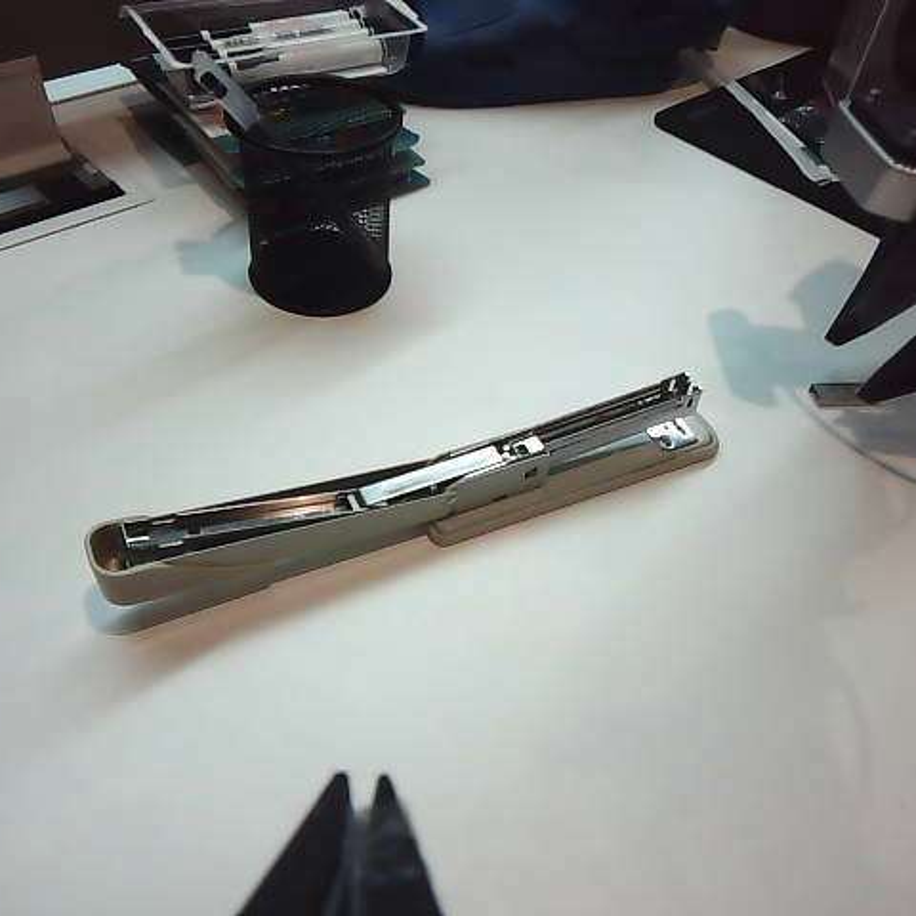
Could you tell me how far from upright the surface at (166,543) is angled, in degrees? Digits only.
79
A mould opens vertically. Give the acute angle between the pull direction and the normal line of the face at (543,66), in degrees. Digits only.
72
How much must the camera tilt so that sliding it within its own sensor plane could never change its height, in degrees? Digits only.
44
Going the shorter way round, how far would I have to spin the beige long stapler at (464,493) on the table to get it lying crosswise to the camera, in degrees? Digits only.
25
